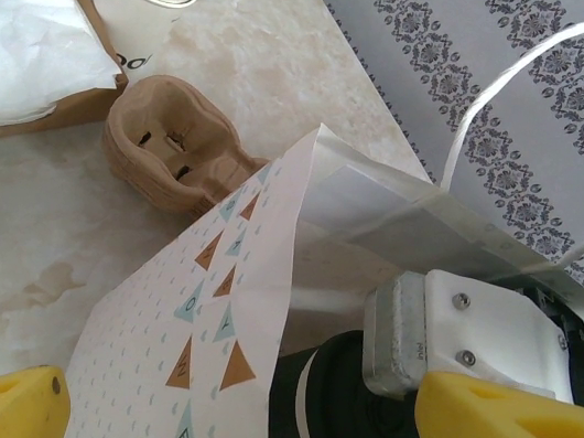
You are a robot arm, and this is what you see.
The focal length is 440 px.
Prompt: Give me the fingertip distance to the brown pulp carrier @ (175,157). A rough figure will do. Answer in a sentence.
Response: The fingertips are 33 centimeters from the brown pulp carrier @ (175,157).

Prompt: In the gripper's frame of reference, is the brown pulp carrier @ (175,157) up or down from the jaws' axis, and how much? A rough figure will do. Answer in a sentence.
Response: The TCP, moving up or down in the gripper frame to center on the brown pulp carrier @ (175,157), needs to go 4 centimeters down.

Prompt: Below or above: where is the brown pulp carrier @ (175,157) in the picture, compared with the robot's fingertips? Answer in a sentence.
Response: The brown pulp carrier @ (175,157) appears above the robot's fingertips in the picture.

